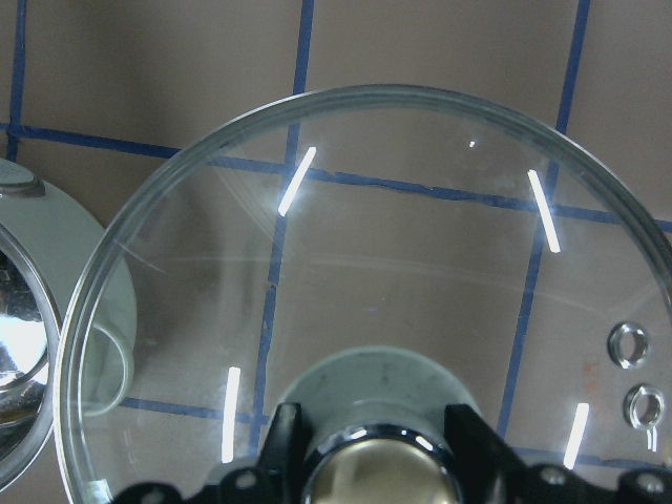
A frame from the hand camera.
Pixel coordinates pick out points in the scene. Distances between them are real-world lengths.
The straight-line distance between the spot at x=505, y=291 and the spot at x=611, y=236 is 11.0 centimeters.
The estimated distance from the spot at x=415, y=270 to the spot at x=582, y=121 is 20.1 centimeters.
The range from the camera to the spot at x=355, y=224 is 45.2 centimeters.
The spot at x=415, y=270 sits 45.6 centimeters from the camera.
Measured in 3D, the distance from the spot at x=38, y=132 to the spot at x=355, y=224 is 29.2 centimeters.
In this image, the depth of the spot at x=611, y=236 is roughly 45.0 centimeters.
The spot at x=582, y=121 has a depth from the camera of 43.6 centimeters.
